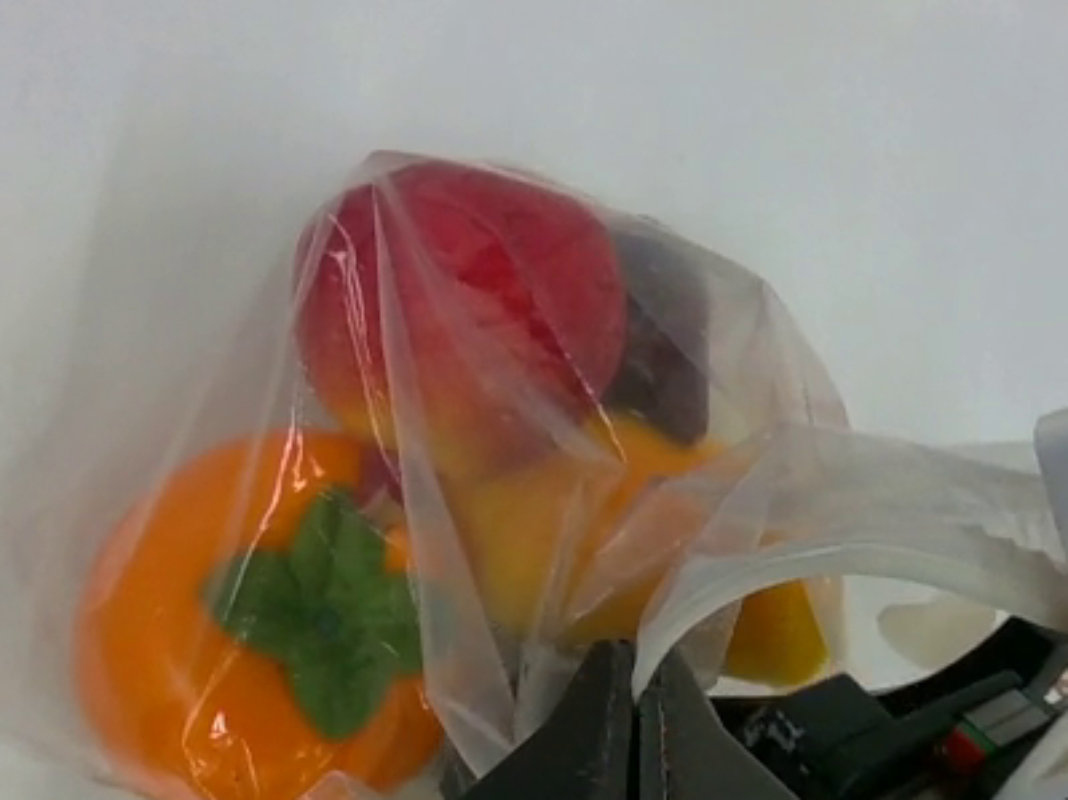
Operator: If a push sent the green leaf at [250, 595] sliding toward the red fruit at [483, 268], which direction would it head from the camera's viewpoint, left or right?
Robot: right
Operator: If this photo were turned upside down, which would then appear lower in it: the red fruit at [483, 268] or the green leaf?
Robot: the red fruit
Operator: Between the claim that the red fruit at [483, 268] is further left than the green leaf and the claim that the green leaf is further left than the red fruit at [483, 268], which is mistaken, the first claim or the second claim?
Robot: the first claim
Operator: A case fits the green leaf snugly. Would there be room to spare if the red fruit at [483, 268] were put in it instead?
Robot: no
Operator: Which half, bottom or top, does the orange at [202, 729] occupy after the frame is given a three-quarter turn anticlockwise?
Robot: top
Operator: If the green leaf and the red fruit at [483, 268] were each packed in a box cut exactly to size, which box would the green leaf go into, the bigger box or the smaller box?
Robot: the smaller box
